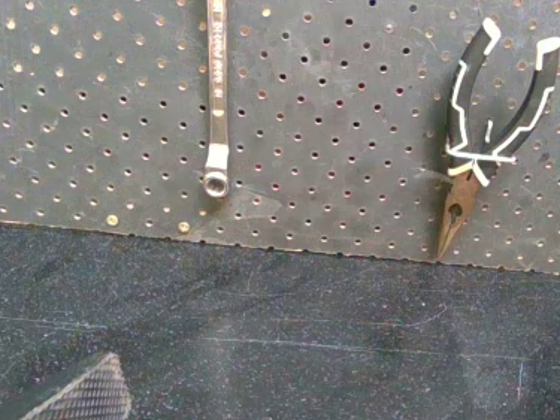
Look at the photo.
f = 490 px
**The slim metal wrench at (x=221, y=66) is on the left or the right of the end effector?**
That's left.

**how far ahead of the gripper tips is the slim metal wrench at (x=221, y=66) along its axis
Report lengths in cm.**
Approximately 23.9 cm.

**From what the wrist cam shows, up or down to be dead-on the slim metal wrench at (x=221, y=66)?**
Nudge it up.

